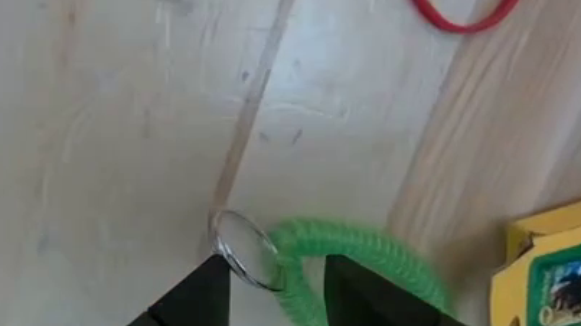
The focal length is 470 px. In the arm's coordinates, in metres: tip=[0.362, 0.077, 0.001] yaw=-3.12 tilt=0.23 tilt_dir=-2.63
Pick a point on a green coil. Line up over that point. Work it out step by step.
Green coil: pixel (306, 238)
Where the gripper would land: (266, 253)
Gap right in the image ≈ 0.010 m
Gap up in the image ≈ 0.004 m
Image right, in the arm's axes = (cos(yaw), sin(yaw)) = (cos(-3.12), sin(-3.12)) = (-1.000, -0.022)
Image up, in the arm's axes = (-sin(yaw), cos(yaw)) = (0.022, -1.000)
Move = gap right * image right + gap up * image up = 0.010 * (-1.000, -0.022) + 0.004 * (0.022, -1.000) = (-0.010, -0.004) m
Target = tip + move = (0.362, 0.077) + (-0.010, -0.004) = (0.352, 0.073) m
Length of the move = sqrt((-0.010)^2 + (-0.004)^2) = 0.011 m
Already lined up (within 0.02 m)? 0.011 < 0.02, so yes
